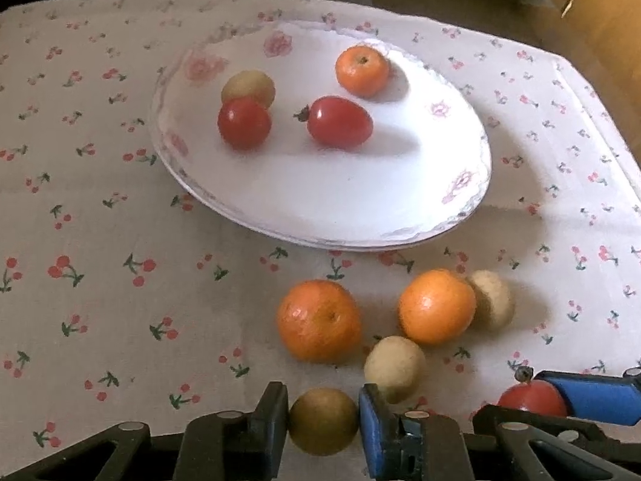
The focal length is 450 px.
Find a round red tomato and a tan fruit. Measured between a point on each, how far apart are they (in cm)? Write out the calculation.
Round red tomato: pixel (244, 120), depth: about 21.8 cm
Tan fruit: pixel (396, 366), depth: about 17.9 cm
Offset in the image plane: about 13.7 cm
Depth offset = 21.8 - 17.9 = 3.9 cm
Distance = sqrt(offset in the image plane^2 + depth offset^2) = sqrt(13.7^2 + 3.9^2) = 14.2 cm
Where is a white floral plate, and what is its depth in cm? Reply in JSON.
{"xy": [416, 177], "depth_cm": 25.0}
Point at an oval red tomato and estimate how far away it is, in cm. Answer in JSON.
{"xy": [537, 396], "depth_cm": 16.1}
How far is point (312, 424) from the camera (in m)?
0.137
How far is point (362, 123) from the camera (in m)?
0.237
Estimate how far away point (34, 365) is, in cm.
16.3
